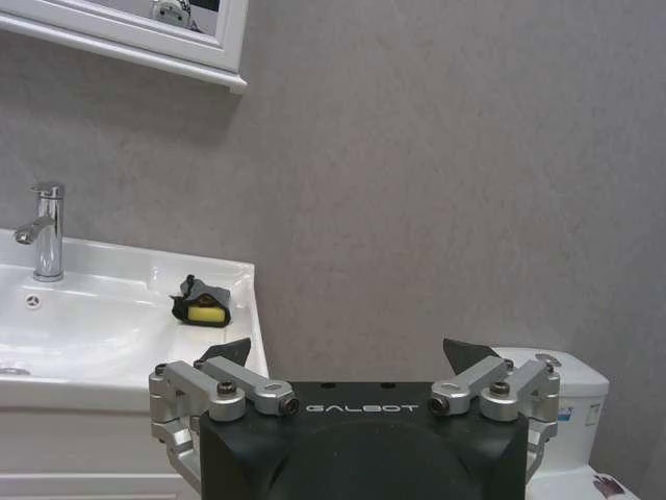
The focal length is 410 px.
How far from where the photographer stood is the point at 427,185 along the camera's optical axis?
100.6cm

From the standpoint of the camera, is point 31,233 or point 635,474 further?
point 635,474

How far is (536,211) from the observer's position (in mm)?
1095

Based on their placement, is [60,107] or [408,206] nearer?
[60,107]

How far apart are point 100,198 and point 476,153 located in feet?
2.870

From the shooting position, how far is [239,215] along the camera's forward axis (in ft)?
3.023

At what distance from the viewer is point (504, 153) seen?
1.031 m

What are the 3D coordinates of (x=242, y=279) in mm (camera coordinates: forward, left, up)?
(910, 186, -61)

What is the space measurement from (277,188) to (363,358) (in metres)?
0.508

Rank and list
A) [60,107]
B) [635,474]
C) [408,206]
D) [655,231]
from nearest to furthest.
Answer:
[60,107] < [408,206] < [655,231] < [635,474]

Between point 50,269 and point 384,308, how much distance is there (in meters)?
0.752

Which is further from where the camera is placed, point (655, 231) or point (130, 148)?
point (655, 231)

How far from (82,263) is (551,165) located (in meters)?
1.157

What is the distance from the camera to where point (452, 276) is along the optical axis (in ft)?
3.561

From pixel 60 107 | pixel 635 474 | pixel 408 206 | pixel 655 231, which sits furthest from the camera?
pixel 635 474

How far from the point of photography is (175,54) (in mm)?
716

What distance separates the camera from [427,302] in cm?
108.9

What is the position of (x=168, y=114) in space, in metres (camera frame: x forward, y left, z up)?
(0.835, 0.326, 0.286)

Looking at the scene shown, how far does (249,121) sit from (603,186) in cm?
97.9

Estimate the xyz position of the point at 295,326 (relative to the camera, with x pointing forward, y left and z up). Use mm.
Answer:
(1023, 79, -186)

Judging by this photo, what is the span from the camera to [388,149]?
960mm

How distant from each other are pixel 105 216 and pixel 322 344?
1.928 ft

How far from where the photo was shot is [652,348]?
4.343ft
